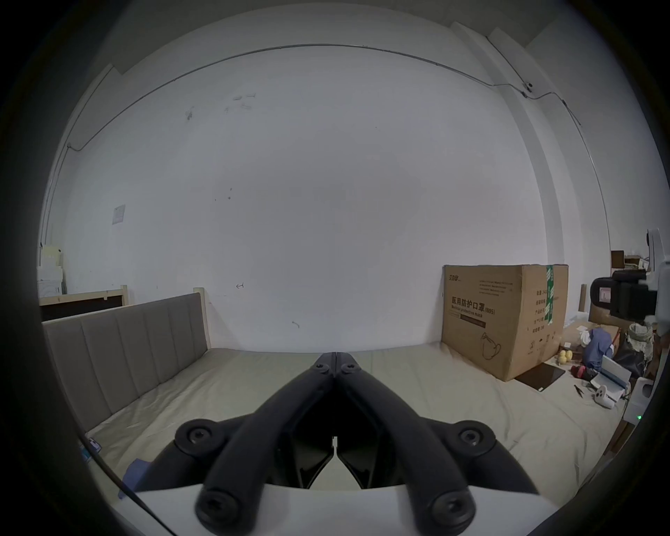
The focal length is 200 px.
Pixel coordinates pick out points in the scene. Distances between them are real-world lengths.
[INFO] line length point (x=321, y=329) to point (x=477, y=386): 860 millimetres.
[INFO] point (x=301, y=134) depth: 1101 millimetres.
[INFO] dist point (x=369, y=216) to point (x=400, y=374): 861 millimetres.
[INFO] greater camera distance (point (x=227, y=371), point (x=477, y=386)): Point (x=227, y=371).
